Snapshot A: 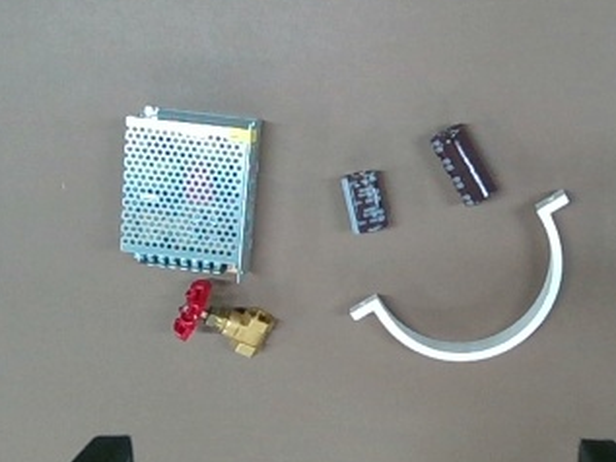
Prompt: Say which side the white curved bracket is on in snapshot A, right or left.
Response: Right.

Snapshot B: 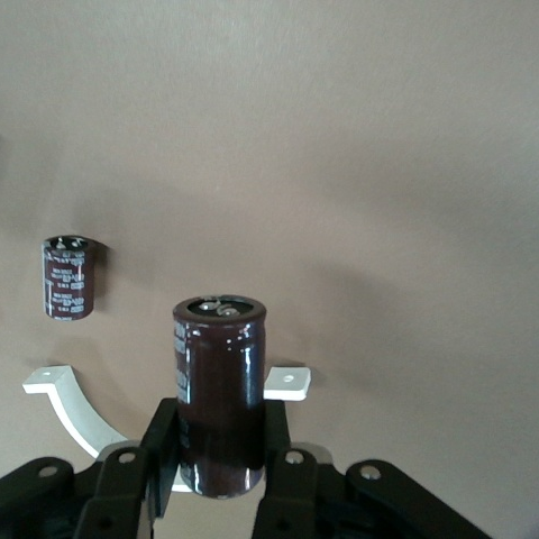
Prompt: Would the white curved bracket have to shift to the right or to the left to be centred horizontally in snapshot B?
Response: Right.

